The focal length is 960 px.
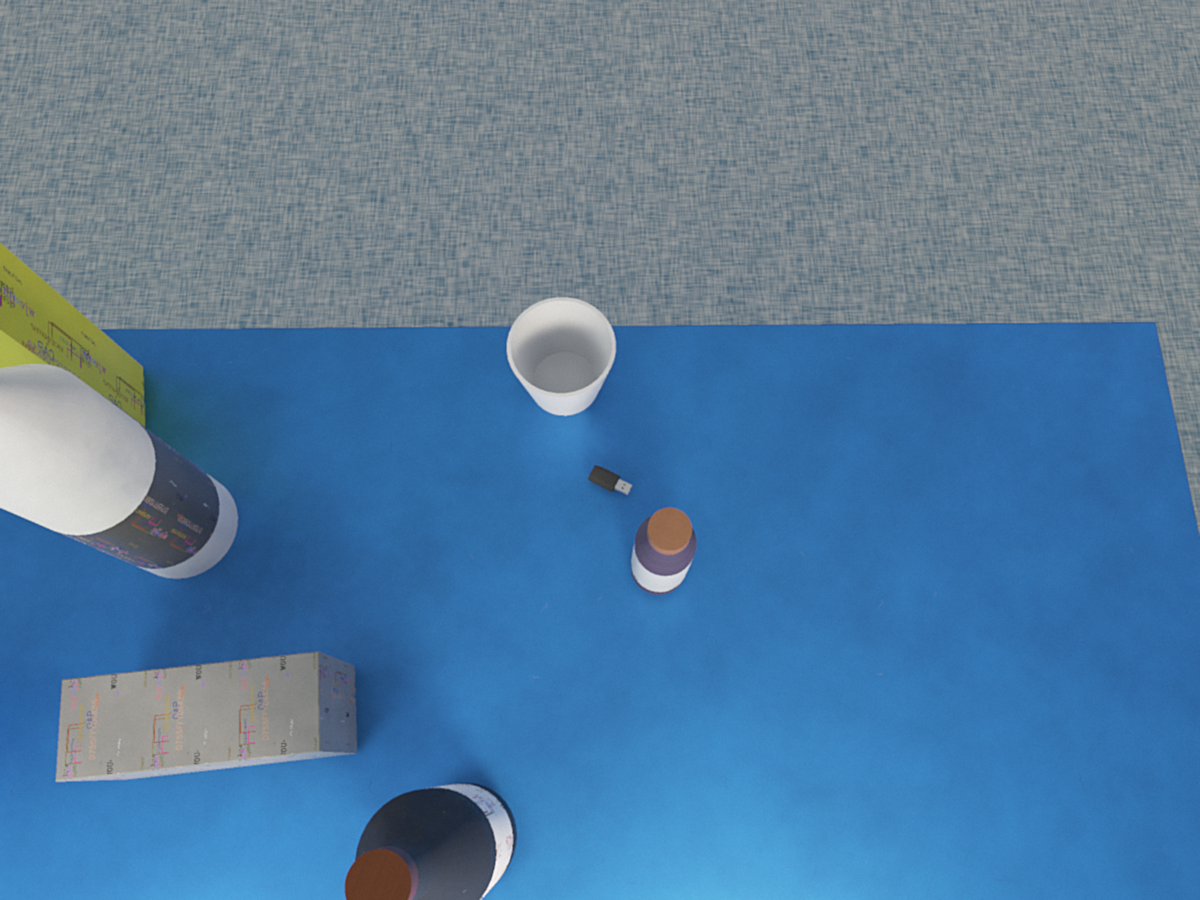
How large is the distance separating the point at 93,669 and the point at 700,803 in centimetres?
48.3

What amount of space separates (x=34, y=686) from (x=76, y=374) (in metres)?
0.250

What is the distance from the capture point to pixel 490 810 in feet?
2.004

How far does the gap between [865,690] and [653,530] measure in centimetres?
23.8

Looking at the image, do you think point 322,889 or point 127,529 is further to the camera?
point 322,889

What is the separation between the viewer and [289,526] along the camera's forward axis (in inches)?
31.04

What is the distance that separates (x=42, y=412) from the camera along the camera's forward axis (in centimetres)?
54.0

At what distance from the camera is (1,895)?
0.702 meters

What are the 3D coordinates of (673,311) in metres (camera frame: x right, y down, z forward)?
(0.126, -0.238, 1.648)

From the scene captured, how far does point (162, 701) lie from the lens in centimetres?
64.5

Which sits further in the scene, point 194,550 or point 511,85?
point 511,85

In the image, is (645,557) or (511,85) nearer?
(645,557)

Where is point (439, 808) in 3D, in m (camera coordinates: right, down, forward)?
(-0.089, 0.198, 0.530)

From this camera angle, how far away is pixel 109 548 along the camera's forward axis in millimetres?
667

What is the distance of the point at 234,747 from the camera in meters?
0.636

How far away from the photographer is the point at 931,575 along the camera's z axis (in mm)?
777

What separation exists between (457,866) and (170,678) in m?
0.266
